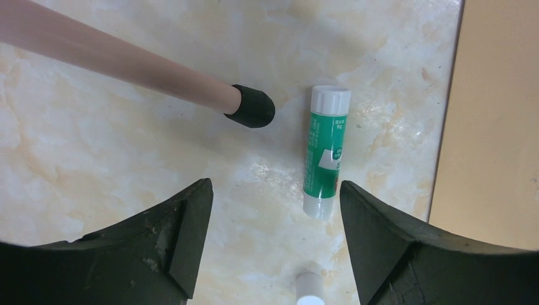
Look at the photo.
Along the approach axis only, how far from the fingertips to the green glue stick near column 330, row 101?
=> Around 0.025 meters forward.
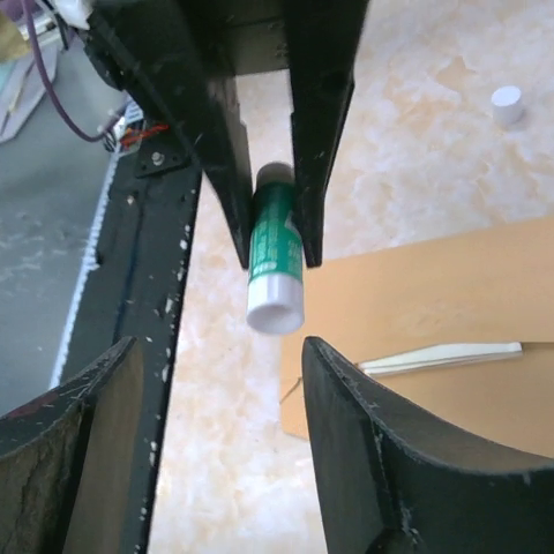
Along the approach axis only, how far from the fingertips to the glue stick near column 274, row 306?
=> Around 0.017 meters forward.
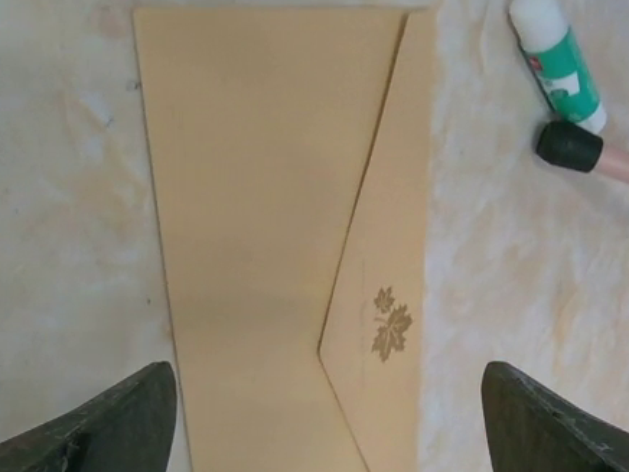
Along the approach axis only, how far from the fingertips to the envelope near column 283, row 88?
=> Around 0.084 meters forward.
